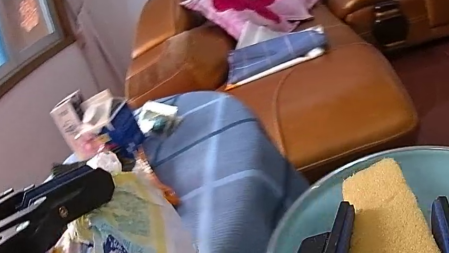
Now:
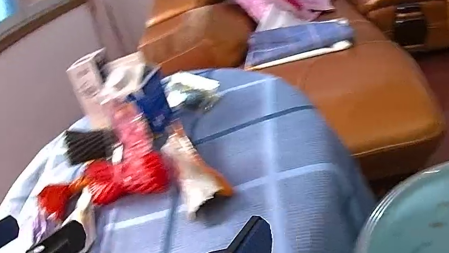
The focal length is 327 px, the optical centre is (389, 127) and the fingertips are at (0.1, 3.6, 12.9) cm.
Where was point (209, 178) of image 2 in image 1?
[160, 193]
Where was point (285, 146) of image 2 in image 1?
[222, 158]
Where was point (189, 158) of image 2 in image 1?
[148, 177]
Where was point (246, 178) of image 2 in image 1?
[189, 190]
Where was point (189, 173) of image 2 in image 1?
[146, 191]
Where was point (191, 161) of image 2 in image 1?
[149, 180]
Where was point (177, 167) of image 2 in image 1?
[139, 186]
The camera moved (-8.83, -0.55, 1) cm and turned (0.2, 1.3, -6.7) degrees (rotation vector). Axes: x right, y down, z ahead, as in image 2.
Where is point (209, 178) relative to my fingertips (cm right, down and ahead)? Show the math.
In image 1: (160, 193)
Lens distortion: too large to triangulate
Depth ≈ 25.0 cm
Right of the camera ≈ -15.6 cm
Down from the camera ≈ 4.4 cm
Offset = (right, down, depth) - fingertips = (-15.6, 4.4, 25.0) - (0.1, 3.6, 12.9) = (-15.7, 0.8, 12.1) cm
Between the fingers? no
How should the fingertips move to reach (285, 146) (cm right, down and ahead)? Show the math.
In image 1: (222, 158)
Lens distortion: too large to triangulate
Depth ≈ 29.9 cm
Right of the camera ≈ -9.8 cm
Down from the camera ≈ 1.8 cm
Offset = (right, down, depth) - fingertips = (-9.8, 1.8, 29.9) - (0.1, 3.6, 12.9) = (-9.9, -1.8, 17.0) cm
Between the fingers? no
